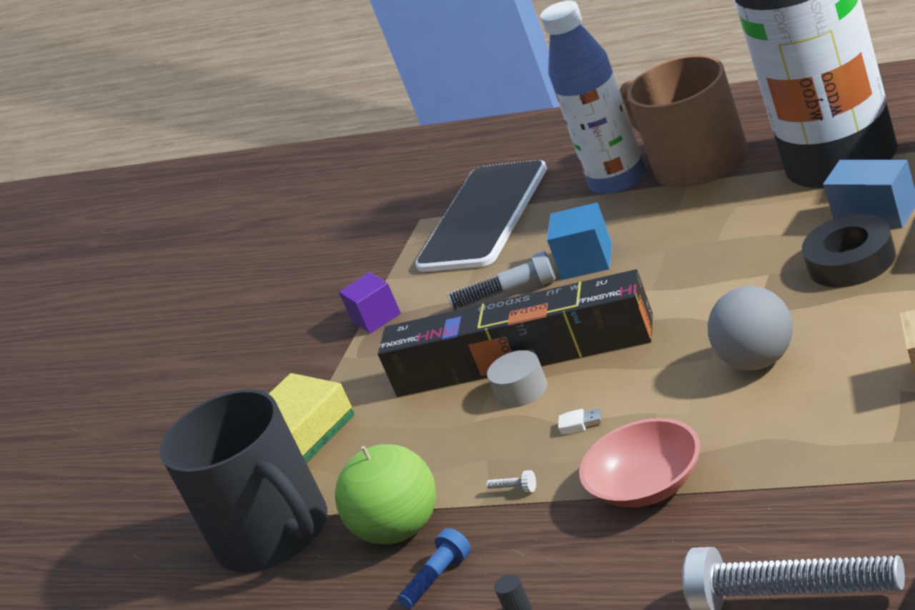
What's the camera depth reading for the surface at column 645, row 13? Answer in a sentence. The surface at column 645, row 13 appears at a camera distance of 3.36 meters.
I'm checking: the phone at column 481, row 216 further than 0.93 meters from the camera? yes
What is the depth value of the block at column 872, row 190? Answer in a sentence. From the viewpoint of this photo, the block at column 872, row 190 is 1.35 meters away.
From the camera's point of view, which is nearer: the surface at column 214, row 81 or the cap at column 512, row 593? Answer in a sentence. Measured from the camera, the closer of the surface at column 214, row 81 and the cap at column 512, row 593 is the cap at column 512, row 593.
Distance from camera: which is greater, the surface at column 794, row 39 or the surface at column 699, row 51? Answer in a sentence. Of the surface at column 794, row 39 and the surface at column 699, row 51, the one with the larger depth is the surface at column 699, row 51.
